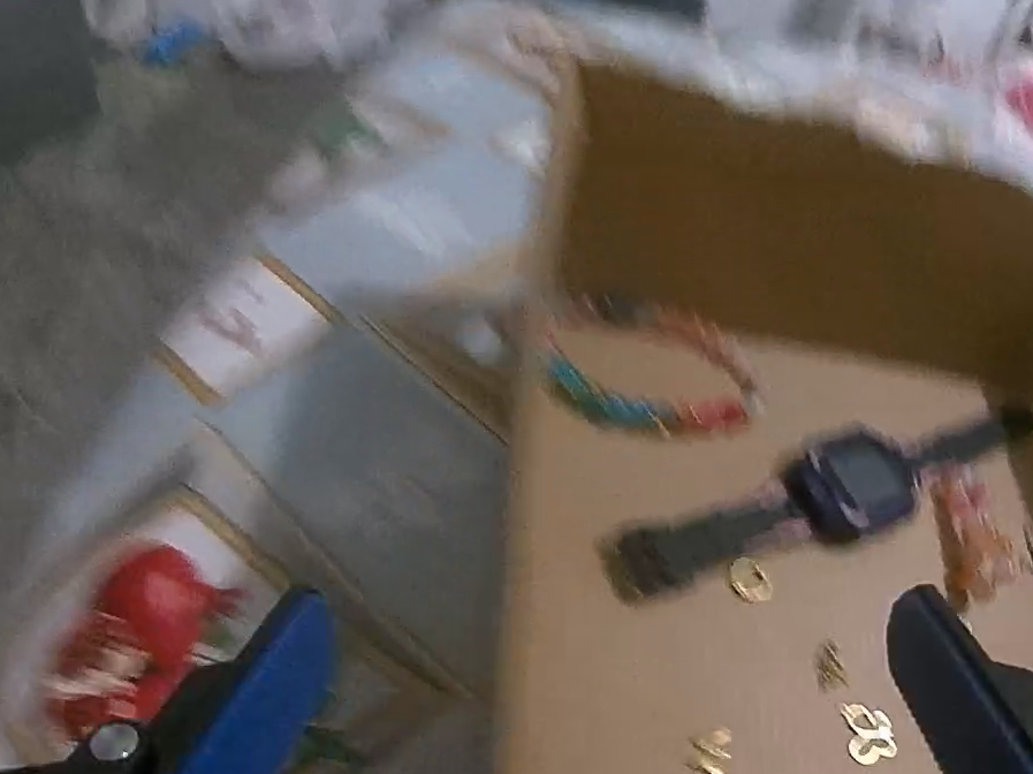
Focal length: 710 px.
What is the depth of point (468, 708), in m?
0.18
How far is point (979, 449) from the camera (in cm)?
28.4
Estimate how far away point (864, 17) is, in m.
1.53
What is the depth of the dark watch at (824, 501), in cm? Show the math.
True size: about 3.6 cm
Opposite edges: (807, 448), (839, 544)
Apparent size = sqrt((839 - 807)^2 + (544 - 448)^2) = 101 px
Distance from the camera = focal length * true size / apparent size = 710 * 3.6 / 101 = 25.3 cm
